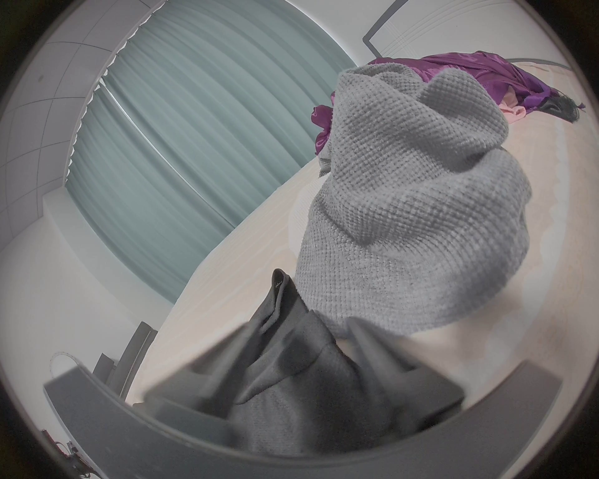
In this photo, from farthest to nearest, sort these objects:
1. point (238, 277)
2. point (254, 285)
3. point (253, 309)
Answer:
1. point (238, 277)
2. point (254, 285)
3. point (253, 309)

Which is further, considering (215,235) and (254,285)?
(215,235)

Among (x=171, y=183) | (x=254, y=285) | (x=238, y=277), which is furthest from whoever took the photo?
(x=171, y=183)

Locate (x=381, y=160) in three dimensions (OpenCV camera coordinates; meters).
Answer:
(0.043, -0.041, 0.073)

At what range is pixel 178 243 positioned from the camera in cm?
150.6

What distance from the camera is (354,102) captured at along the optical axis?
66mm

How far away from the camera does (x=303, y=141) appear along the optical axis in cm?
115.1

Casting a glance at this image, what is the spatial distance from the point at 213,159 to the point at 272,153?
485mm

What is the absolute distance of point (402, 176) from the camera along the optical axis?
0.069 m

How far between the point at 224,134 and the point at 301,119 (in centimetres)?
60.5

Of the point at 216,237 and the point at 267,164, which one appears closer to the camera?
the point at 267,164

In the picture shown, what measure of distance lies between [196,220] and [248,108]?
3.582 ft

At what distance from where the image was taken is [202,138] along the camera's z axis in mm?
1036

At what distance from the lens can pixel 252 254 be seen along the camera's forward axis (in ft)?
1.108

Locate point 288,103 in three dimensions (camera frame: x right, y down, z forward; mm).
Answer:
(-81, -1024, 996)

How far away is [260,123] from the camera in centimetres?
104.6

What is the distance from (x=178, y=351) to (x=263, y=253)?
0.290 m

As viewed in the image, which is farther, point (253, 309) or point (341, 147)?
point (253, 309)

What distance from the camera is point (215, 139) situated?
1.058m

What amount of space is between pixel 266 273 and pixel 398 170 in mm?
205

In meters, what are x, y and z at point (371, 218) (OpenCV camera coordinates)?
(0.034, -0.010, 0.073)

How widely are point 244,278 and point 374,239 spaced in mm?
250

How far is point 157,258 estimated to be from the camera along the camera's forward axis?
1.567 meters
